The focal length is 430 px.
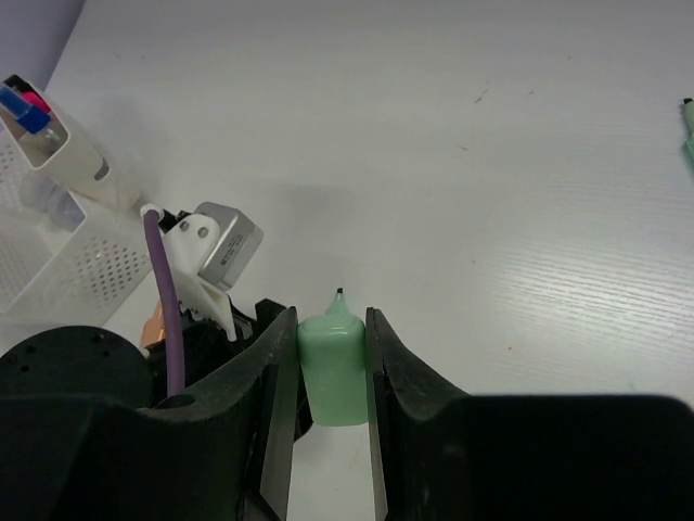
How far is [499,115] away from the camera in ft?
1.263

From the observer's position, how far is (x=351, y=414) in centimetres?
14.9

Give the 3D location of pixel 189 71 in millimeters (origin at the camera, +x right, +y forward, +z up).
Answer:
(-206, 547, 247)

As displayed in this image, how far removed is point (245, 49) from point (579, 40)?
0.369 metres

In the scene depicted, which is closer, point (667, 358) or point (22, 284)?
point (667, 358)

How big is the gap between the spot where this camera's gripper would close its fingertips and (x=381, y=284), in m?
0.230

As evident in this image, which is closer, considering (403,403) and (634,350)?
(403,403)

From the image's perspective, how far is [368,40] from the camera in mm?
461

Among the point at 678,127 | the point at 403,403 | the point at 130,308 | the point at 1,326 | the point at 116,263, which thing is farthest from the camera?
the point at 1,326

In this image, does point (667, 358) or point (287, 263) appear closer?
point (667, 358)

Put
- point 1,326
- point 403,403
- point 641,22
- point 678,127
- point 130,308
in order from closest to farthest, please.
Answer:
point 403,403
point 678,127
point 641,22
point 130,308
point 1,326

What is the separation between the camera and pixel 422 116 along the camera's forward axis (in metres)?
0.411

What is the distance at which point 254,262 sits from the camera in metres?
0.428

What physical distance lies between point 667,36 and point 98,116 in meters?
0.652

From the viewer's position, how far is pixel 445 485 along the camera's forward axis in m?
0.042

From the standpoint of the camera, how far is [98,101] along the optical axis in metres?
0.593

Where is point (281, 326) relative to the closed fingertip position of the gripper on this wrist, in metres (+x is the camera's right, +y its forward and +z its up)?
(-0.015, -0.024, 0.001)

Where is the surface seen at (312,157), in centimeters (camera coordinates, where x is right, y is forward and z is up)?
(-3.7, 44.0, 10.8)

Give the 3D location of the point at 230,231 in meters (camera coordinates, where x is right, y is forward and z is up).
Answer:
(-0.065, 0.233, 0.017)

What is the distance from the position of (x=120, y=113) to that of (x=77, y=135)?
8.66 inches

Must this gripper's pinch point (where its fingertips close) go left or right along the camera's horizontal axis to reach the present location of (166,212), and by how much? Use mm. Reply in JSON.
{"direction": "left", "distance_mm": 100}

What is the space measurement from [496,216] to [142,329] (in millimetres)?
364

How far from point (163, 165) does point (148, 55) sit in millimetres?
192

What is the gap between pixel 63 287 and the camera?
0.404m

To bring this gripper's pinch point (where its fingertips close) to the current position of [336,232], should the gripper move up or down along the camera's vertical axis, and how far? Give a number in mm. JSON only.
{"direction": "up", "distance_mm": 48}

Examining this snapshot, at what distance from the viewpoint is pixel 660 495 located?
3.0cm

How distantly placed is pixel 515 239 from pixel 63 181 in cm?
40.0
